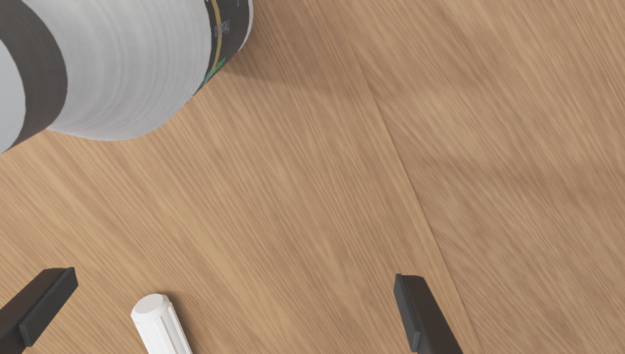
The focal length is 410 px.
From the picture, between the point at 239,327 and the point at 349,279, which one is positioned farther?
the point at 239,327

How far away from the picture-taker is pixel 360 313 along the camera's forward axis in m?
0.310

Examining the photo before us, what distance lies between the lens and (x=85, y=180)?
26.1 cm

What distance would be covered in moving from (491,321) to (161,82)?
0.307m

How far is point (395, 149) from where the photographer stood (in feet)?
0.825

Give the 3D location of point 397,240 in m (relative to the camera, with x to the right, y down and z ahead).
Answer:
(0.058, 0.043, 0.281)

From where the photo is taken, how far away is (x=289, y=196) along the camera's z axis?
10.48 inches

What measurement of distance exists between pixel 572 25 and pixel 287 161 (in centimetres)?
17.6

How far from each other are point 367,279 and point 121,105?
9.15 inches

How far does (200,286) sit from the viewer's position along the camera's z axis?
0.981 feet

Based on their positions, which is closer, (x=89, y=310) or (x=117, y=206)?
(x=117, y=206)

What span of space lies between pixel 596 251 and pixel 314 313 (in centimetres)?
20.6

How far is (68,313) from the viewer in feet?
1.019

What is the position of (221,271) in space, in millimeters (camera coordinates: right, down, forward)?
(-65, 68, 293)

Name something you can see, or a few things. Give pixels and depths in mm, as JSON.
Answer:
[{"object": "screwdriver", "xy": [159, 326], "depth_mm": 282}, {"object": "bottle", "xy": [109, 63], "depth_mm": 90}]

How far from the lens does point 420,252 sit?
28.5 centimetres

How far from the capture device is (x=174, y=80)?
11.0cm

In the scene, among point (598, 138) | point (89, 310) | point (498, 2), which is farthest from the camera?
point (89, 310)
